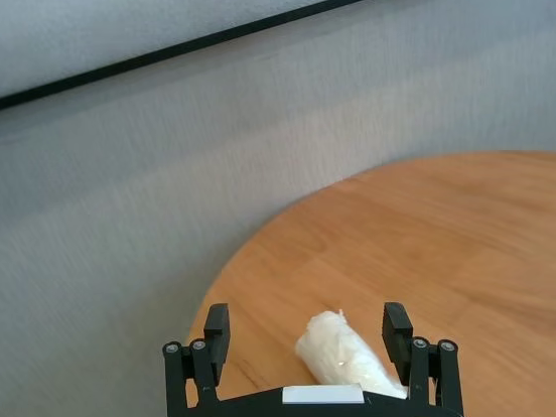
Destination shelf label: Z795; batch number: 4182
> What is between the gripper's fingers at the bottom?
It is a whitish, roll-shaped object that looks soft or wrapped.
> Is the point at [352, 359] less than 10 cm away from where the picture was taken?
No.
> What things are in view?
Wooden surface, whitish roll-shaped object, black gripper, grey background, dark strip
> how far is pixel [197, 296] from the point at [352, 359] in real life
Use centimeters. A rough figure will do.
35 cm.
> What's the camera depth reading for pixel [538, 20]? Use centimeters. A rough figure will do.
61 cm.
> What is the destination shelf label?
The destination shelf label is Z795.
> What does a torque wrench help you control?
It helps you control how tightly a bolt or nut is turned.
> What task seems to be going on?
Possibly picking up an object
